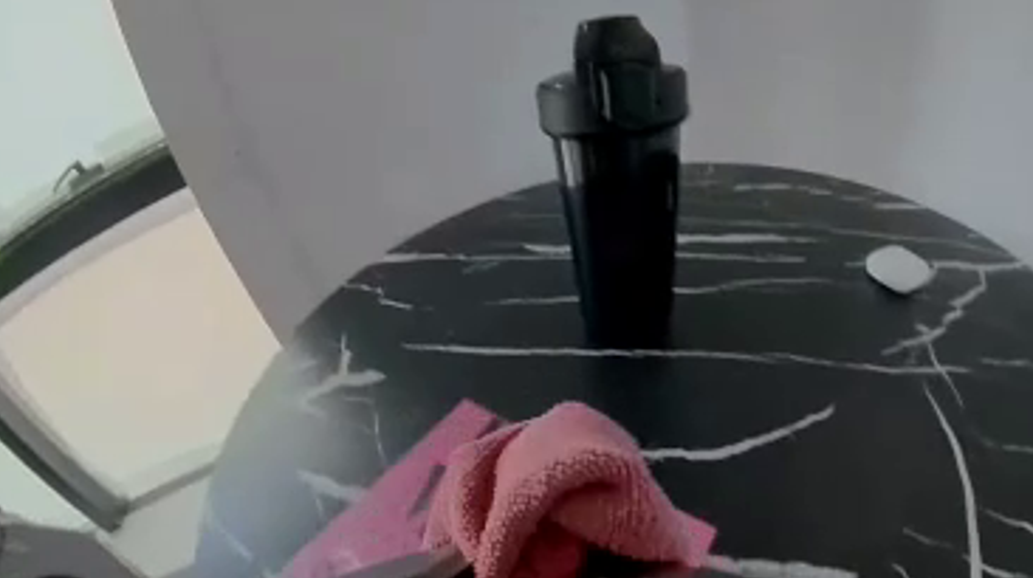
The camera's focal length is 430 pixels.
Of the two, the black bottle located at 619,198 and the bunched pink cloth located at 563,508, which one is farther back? black bottle
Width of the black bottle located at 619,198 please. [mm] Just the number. 72
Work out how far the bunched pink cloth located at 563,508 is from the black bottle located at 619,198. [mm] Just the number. 202
